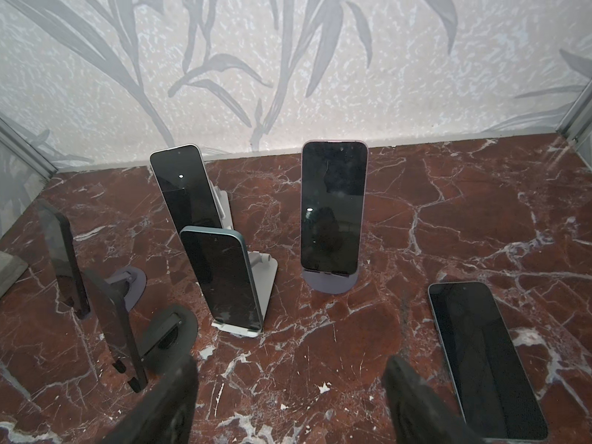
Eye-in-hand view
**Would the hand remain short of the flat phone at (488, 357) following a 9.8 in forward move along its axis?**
No.

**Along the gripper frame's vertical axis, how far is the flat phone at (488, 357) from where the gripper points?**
Down by 6.1 in.

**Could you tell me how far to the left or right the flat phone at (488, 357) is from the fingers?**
Right by 8.7 in.

